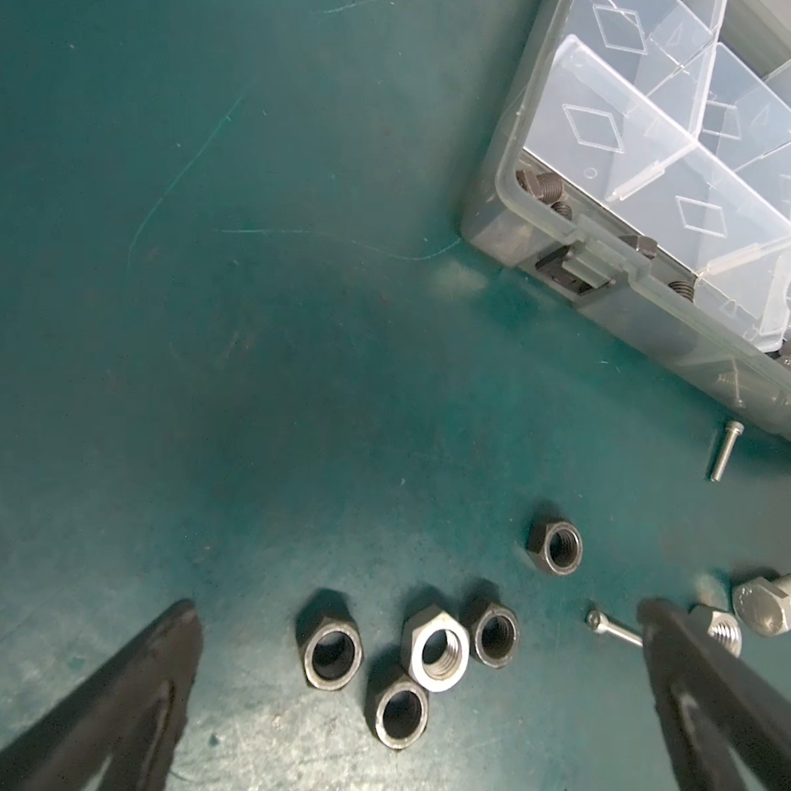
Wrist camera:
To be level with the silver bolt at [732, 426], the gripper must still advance 15.6 cm.
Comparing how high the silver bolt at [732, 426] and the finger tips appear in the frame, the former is higher.
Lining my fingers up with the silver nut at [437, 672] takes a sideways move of 0.8 cm right.
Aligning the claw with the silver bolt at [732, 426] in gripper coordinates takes 18.2 cm right and 5.1 cm down.
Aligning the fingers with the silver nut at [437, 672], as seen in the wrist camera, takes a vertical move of 8.0 cm down.
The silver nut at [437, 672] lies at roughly 16.9 cm from the camera.
